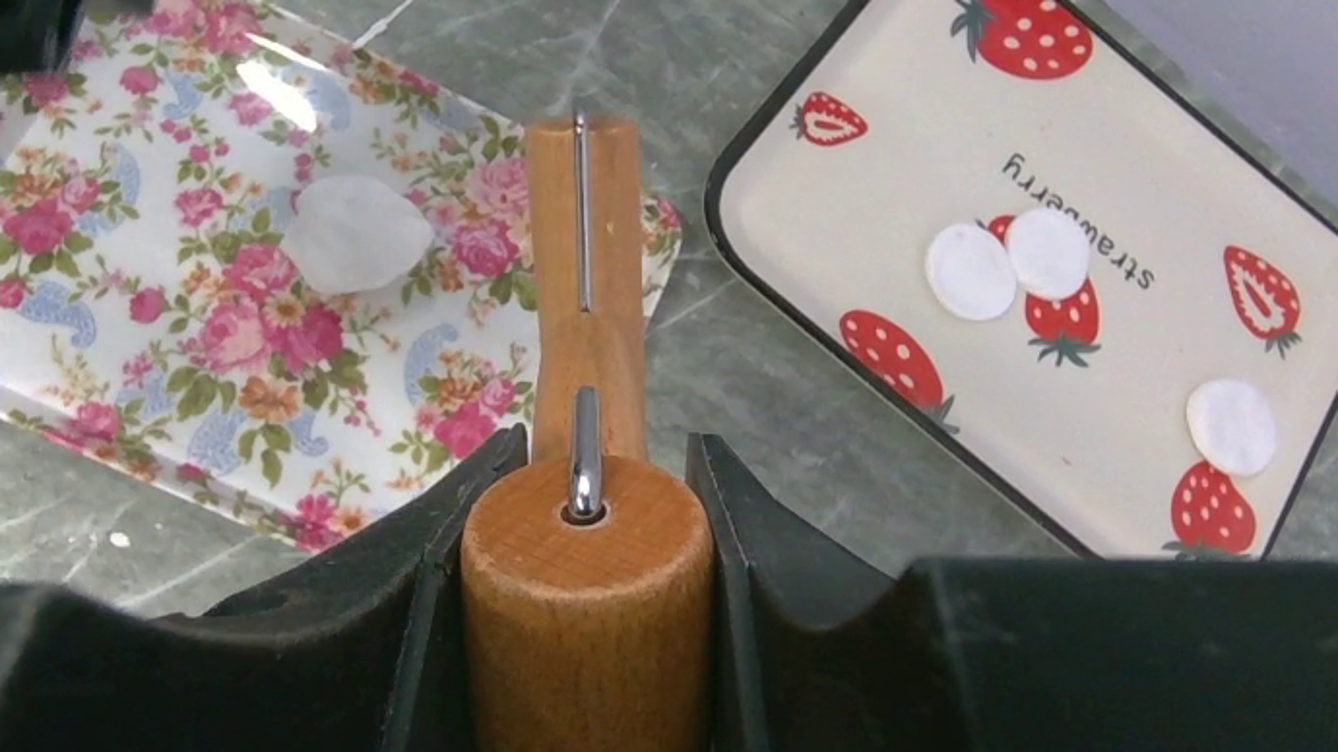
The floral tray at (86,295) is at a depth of 359 mm.
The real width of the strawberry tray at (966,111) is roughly 359 mm.
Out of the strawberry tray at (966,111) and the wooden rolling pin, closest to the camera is the wooden rolling pin.
